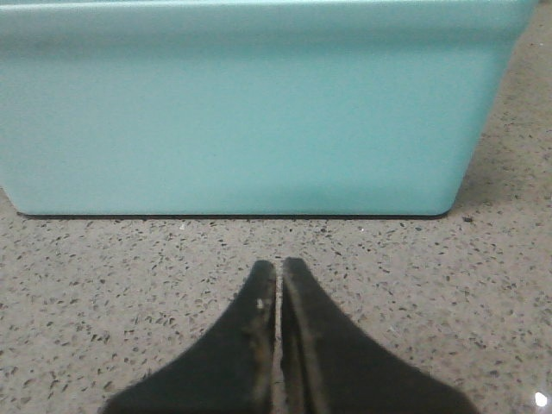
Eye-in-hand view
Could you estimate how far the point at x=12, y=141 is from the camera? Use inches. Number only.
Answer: 7
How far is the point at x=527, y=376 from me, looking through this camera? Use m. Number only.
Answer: 0.14
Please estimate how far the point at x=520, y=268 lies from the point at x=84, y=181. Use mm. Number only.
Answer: 196
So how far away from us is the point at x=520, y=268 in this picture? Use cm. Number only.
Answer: 18
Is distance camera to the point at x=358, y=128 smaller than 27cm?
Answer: Yes
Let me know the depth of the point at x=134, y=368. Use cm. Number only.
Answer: 15
